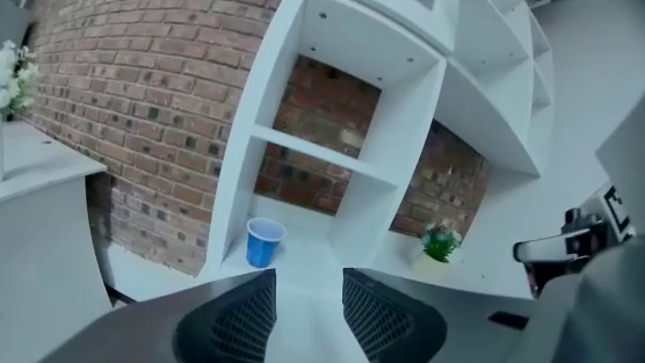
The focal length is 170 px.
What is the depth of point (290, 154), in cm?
56.4
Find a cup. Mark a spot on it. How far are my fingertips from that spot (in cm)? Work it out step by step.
Where the fingertips would meet: pixel (323, 267), depth ≈ 11.0 cm
Cup: pixel (266, 240), depth ≈ 28.2 cm
Forward = object depth − fingertip depth = 28.2 − 11.0 = 17.2 cm
Right of the fingertips ≈ -8.4 cm
Down from the fingertips ≈ 3.7 cm
Straight-line distance = √(forward² + right² + down²) = √(17.2² + (-8.4)² + 3.7²) = 19.5 cm
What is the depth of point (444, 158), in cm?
64.6
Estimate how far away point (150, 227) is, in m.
0.545
